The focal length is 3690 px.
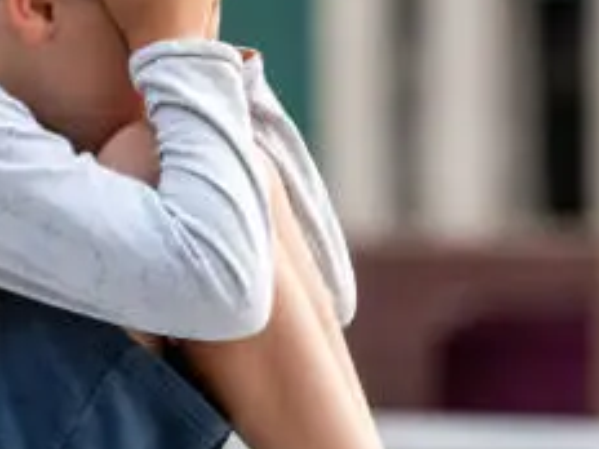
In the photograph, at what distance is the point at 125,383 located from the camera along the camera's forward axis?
2914 millimetres

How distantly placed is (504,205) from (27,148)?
905 cm

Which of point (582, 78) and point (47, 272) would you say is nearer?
point (47, 272)

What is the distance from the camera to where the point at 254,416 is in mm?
2974

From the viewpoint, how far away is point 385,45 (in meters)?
11.4

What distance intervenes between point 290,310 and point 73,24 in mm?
297

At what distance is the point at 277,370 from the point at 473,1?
8.09 meters

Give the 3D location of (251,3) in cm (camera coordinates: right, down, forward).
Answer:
(-19, -89, 1484)

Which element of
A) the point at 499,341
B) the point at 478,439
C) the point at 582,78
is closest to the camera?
the point at 478,439

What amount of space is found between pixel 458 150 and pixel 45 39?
8098mm

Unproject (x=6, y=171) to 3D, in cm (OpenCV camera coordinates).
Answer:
(-23, -4, 292)

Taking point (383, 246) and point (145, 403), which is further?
point (383, 246)

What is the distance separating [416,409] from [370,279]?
0.70m

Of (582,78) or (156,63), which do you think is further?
(582,78)

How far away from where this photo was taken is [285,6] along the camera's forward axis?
14.6m

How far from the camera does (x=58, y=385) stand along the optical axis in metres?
2.92

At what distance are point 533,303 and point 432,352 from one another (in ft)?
1.44

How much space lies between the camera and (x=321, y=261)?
3.16 meters

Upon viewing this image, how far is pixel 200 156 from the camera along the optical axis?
2.88 m

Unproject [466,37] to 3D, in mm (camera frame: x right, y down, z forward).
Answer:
(492, -554, 10917)

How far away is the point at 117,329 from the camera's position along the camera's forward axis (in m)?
2.93

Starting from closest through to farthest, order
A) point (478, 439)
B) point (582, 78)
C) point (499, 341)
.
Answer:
point (478, 439)
point (499, 341)
point (582, 78)

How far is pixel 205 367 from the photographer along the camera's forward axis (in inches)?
117
